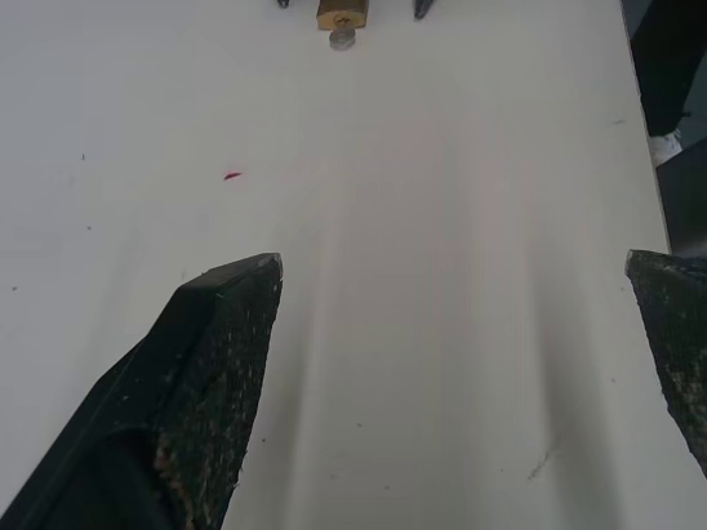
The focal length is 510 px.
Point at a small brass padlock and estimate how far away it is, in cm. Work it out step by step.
Pixel: (345, 0)
Edge pixels: (319, 3), (367, 15)
Size in pixels = sqrt((367 - 319)^2 + (15 - 3)^2) = 49 px
Real size ≈ 2.4 cm
Distance from the camera = focal length * real size / size in pixels = 510 * 2.4 / 49 = 25.0 cm
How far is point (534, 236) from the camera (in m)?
0.179
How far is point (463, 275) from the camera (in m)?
0.173
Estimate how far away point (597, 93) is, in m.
0.215
